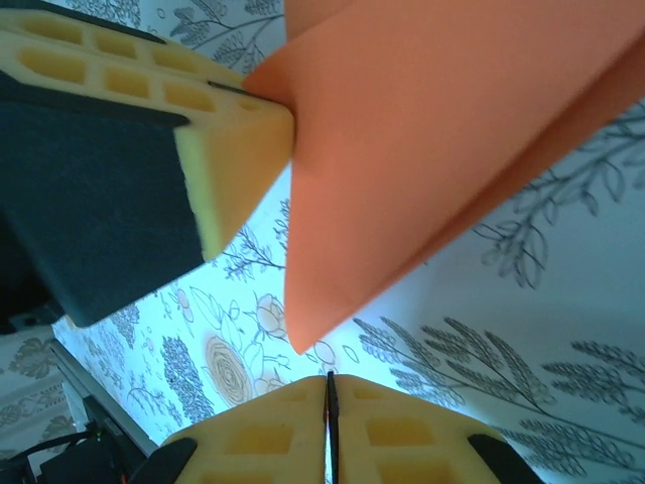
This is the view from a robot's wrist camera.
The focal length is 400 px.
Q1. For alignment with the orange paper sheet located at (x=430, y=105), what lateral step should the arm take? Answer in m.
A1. 0.019 metres to the right

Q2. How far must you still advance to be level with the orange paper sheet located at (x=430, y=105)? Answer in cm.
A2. 1.1 centimetres

